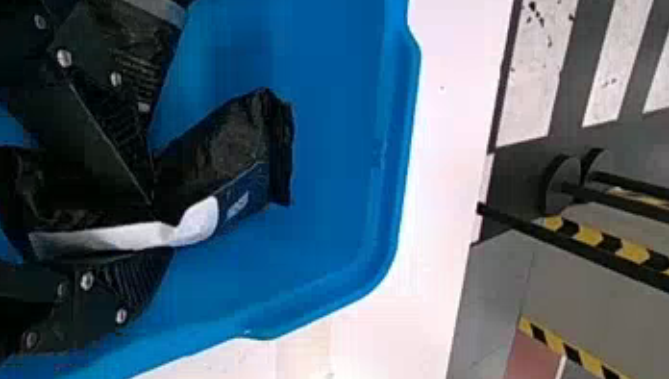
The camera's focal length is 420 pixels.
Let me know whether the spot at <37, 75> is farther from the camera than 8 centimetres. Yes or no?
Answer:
yes
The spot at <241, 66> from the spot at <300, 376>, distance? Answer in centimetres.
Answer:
23.0 centimetres
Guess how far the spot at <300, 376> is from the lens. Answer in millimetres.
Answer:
312 millimetres
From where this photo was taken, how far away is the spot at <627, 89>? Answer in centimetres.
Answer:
237.9 centimetres
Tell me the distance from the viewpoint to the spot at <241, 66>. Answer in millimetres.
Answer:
212 millimetres
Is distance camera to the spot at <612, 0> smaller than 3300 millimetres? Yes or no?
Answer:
yes
